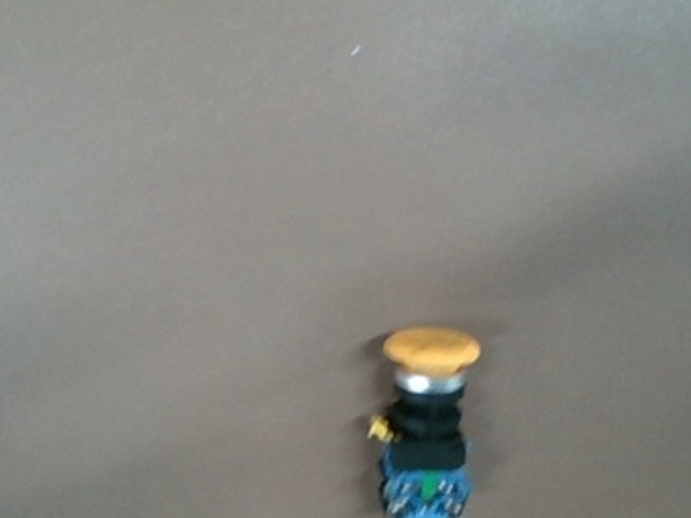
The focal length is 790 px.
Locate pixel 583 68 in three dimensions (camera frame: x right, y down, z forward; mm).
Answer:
(98, -78, 336)

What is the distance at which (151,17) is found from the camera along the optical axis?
0.318 m

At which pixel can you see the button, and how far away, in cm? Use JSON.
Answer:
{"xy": [427, 431], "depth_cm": 32.3}

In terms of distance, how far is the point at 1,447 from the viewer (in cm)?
33.6

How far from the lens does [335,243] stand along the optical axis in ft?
1.108

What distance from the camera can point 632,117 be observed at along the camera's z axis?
1.117 feet

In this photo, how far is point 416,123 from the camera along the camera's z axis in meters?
0.334

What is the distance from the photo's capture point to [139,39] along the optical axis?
0.319m

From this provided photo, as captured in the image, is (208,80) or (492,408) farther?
(492,408)

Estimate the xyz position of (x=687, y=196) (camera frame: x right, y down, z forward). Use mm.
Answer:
(145, -26, 347)

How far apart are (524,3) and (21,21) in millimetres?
204

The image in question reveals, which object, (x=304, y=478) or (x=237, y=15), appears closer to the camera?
(x=237, y=15)

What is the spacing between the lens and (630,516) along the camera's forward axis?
0.365 meters

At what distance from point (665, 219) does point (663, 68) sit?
0.063 m

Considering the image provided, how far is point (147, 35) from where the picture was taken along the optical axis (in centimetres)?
31.9

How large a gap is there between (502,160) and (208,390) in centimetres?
16.0

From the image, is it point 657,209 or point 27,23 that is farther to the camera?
point 657,209

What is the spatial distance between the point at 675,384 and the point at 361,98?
18.7 cm
